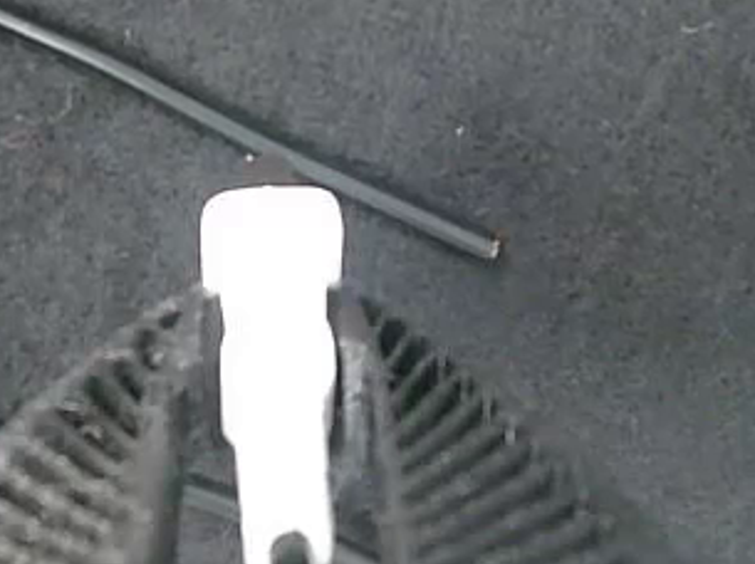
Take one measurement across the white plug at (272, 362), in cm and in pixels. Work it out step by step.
True size ≈ 4.2 cm
Edges: (272, 186), (272, 547)
Size in the image = 547 - 186 = 361 px
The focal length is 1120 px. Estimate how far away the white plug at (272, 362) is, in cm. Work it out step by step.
Distance = focal length * true size / size in the image = 1120 * 4.2 / 361 = 13.0 cm
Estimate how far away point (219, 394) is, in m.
0.121
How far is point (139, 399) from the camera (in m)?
0.110
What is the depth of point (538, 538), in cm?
9.1
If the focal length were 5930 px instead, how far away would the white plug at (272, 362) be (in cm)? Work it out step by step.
Distance = focal length * true size / size in the image = 5930 * 4.2 / 361 = 69.0 cm
